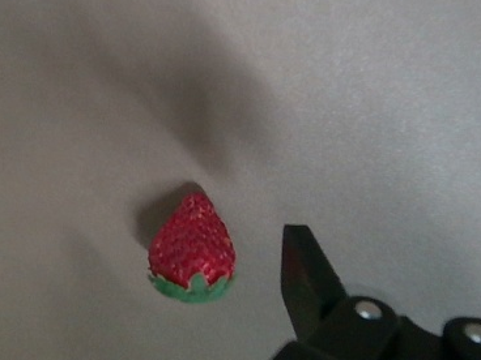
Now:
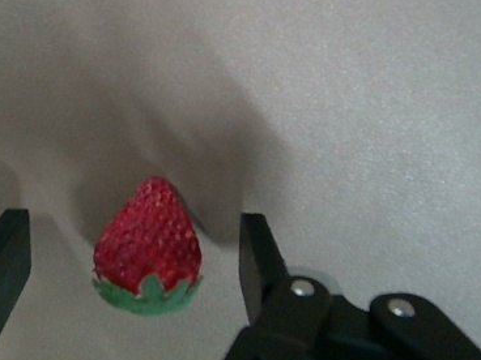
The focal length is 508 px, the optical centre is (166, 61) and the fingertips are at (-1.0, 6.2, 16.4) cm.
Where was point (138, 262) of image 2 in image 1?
[187, 264]
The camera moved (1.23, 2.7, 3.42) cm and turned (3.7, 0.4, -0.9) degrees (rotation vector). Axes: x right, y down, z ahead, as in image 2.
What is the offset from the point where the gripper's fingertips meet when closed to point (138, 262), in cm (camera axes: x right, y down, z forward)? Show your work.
In image 1: (187, 264)
Lens distortion: small
Without the rotation = (187, 264) rotated by (-3.7, -0.4, 0.9) degrees = (180, 303)
Disparity in x = 180 - 138 = 42 px
Pixels from centre = 180 - 166 = 14 px
Depth = (focal length · move right - pixels from centre · move ahead) / disparity = (508 · 1.23 - 14 · 3.42) / 42 = (624.84 - 47.88) / 42 = 576.96 / 42 = 13.7 cm
Right of the camera = (x - centre x) · depth / focal length = (138 - 166) · 13.7 / 508 = -0.8 cm
Down from the camera = (y - centre y) · depth / focal length = (262 - 61) · 13.7 / 508 = 5.4 cm
From the fingertips = (right, down, depth) - fingertips = (-0.8, 5.4, 13.7) - (-1.0, 6.2, 16.4) = (0.2, -0.8, -2.7) cm
Between the fingers? maybe
